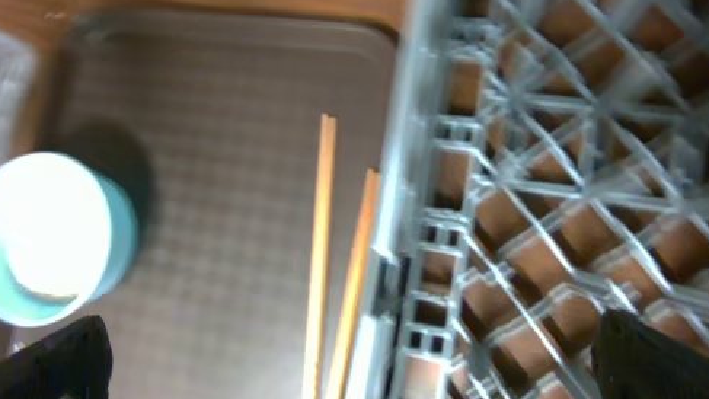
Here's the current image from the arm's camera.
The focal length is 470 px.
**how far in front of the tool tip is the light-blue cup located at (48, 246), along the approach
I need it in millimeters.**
approximately 231 mm

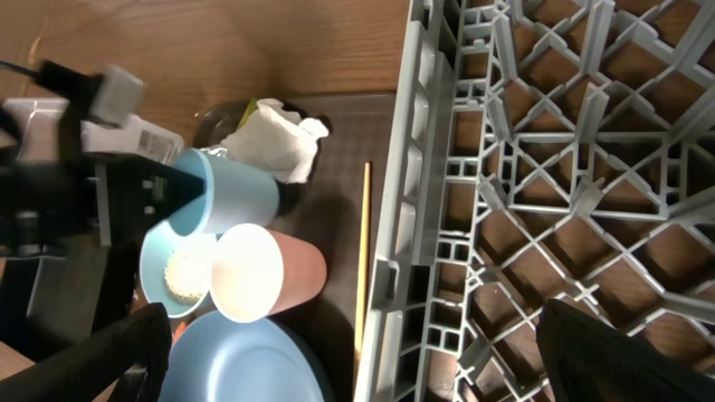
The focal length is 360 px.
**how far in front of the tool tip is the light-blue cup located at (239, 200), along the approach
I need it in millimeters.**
approximately 220 mm

